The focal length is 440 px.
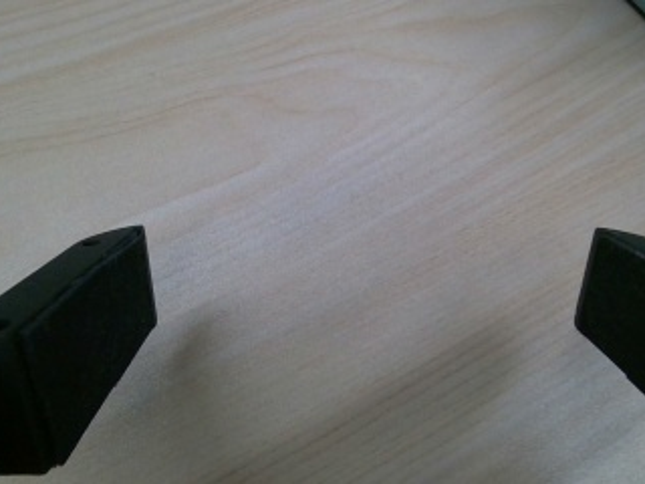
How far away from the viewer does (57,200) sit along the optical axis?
121 mm

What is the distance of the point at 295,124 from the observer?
0.430 ft

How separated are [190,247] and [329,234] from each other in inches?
1.45

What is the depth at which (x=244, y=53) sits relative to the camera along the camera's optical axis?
141mm

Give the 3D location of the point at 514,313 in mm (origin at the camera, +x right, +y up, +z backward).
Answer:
(49, -18, -110)

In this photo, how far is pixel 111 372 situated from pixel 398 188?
8.4 centimetres

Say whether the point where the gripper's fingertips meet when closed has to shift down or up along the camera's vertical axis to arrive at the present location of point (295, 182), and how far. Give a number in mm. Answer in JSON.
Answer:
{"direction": "up", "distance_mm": 19}

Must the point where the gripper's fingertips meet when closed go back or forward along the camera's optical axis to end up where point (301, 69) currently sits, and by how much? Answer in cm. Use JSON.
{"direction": "forward", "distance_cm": 2.8}

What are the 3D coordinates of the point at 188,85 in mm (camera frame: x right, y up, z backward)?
(-41, 48, -136)

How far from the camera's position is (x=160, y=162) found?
0.412 ft

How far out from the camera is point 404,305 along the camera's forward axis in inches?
4.36

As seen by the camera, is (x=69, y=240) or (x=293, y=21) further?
(x=293, y=21)

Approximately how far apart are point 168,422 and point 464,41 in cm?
14.4

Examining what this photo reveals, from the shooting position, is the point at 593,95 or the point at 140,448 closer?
the point at 140,448

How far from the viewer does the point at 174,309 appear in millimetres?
110

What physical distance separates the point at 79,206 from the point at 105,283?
0.187 feet

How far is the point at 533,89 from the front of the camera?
0.138 meters

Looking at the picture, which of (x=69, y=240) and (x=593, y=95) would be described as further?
(x=593, y=95)

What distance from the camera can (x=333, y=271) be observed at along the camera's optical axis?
11.4 centimetres

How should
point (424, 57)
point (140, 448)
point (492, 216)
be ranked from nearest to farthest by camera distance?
point (140, 448) → point (492, 216) → point (424, 57)

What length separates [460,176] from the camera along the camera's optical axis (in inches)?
4.94

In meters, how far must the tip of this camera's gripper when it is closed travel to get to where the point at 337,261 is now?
0.010

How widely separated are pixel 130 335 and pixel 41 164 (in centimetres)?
7.3

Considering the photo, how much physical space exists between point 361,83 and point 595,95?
7.6cm

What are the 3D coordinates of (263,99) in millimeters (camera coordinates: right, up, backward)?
(-18, 44, -134)

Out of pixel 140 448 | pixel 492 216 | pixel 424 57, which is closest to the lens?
pixel 140 448

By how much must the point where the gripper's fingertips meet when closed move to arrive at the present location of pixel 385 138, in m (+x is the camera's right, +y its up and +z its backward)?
(0.006, 0.033, -0.018)
